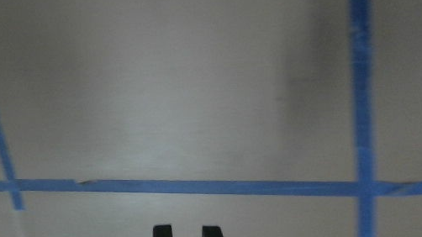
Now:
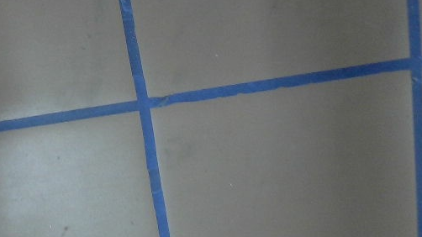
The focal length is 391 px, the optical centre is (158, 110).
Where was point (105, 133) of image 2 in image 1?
[297, 219]
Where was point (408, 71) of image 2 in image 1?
out of view
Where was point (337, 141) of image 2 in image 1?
out of view
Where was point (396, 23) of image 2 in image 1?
out of view
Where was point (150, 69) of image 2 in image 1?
[386, 140]
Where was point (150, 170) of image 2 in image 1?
out of view
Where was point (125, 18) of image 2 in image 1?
[357, 61]
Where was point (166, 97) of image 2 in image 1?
[407, 183]
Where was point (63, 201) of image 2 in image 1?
out of view
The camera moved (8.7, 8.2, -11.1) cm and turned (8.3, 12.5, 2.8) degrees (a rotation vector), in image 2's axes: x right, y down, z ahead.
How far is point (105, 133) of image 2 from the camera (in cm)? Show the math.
Same point in image 1: (297, 219)
Lens distortion: small
Corrected for the turn = (297, 219) rotated by (-8.3, -12.5, -2.8) degrees = (217, 270)
Shift in y = 270 - 133 = 137 px
Pixels from centre = 270 - 110 = 160 px
Depth = (focal length * move down - pixels from centre * move ahead) / shift = (391 * 8.2 - 160 * (-11.1)) / 137 = (3206.2 - (-1776)) / 137 = 4982.2 / 137 = 36.4 cm
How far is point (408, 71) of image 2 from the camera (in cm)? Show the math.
Same point in image 1: out of view, so can't triangulate
Estimated depth: about 33.8 cm
